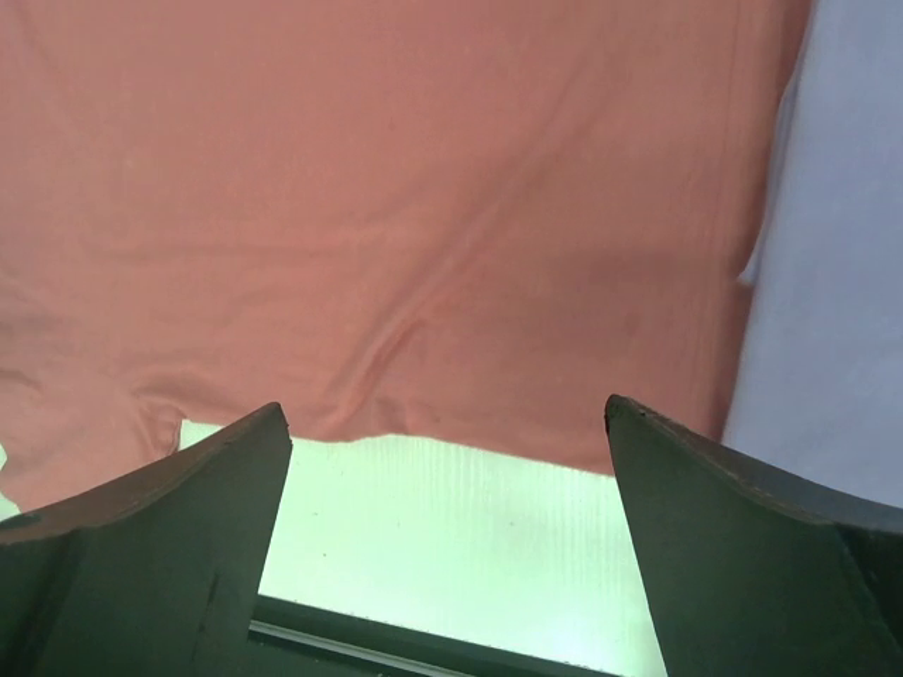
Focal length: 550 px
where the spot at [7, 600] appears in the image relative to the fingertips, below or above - below
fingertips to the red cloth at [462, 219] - 18.3 cm
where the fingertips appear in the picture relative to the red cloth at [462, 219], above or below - below
